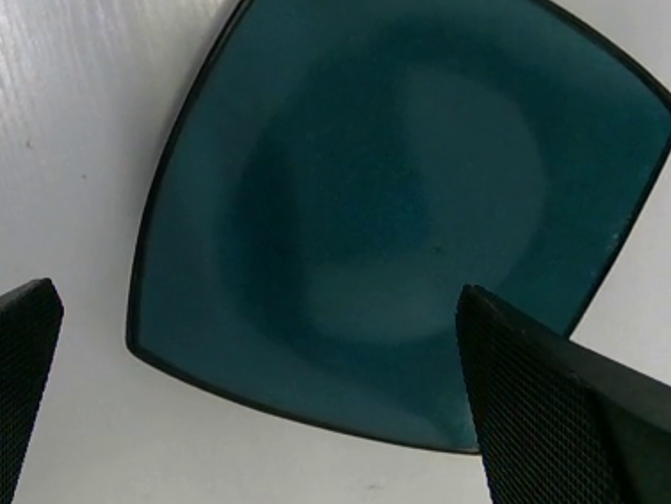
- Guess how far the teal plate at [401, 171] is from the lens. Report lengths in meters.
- 0.262 m, roughly.
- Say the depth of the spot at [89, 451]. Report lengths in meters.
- Close to 0.290 m.
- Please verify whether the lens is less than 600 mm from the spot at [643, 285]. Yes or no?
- Yes
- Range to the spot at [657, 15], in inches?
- It's about 11.0 in away.
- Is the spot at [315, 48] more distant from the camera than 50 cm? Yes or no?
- No
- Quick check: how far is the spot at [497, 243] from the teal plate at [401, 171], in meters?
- About 0.052 m.
